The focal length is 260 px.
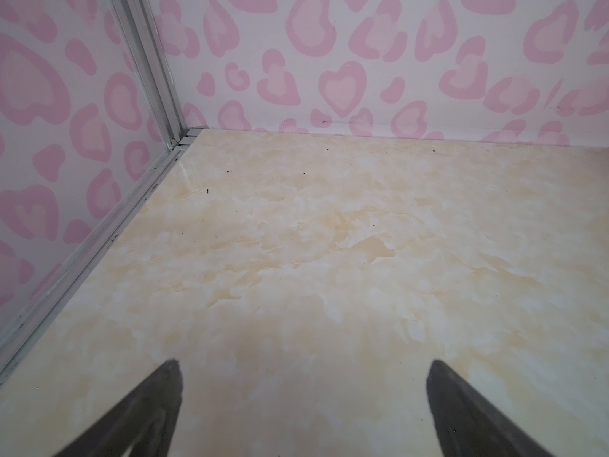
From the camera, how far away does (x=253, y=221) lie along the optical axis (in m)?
0.281

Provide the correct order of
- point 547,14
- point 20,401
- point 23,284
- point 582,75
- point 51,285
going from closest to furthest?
point 20,401 < point 23,284 < point 51,285 < point 547,14 < point 582,75

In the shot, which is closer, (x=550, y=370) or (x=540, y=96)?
(x=550, y=370)

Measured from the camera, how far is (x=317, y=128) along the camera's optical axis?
1.464 feet

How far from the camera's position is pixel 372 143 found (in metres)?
0.394

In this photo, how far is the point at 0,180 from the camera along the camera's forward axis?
0.234 m

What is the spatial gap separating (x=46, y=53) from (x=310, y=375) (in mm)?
393

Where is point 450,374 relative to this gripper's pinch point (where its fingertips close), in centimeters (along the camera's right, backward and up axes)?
(4.8, 1.3, 0.8)

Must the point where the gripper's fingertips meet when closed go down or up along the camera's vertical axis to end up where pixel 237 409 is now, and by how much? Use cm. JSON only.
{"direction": "down", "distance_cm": 5.9}

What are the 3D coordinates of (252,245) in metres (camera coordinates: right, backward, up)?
(-0.053, -0.258, -0.016)

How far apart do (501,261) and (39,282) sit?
0.473 meters

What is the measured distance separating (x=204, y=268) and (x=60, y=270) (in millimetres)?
194

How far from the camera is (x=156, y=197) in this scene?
1.009 feet

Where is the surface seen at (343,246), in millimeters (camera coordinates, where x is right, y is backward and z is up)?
(39, -258, -17)

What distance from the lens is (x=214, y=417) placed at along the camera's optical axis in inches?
6.40

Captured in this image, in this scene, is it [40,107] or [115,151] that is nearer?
[40,107]

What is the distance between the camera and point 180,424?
160 millimetres

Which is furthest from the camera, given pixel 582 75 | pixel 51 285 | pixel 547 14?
pixel 582 75

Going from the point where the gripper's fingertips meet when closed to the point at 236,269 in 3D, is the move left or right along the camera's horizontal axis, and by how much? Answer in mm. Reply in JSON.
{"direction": "left", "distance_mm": 62}

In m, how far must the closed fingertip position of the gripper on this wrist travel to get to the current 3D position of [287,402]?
0.094

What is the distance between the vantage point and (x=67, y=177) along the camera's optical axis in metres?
0.294

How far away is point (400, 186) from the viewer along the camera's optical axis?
324mm

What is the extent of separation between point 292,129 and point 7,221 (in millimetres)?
370

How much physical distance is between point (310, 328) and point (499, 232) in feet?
0.731

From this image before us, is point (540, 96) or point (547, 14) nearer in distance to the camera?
point (547, 14)

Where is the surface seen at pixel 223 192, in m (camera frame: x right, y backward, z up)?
(-0.100, -0.314, 0.041)

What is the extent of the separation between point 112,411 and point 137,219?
257 mm
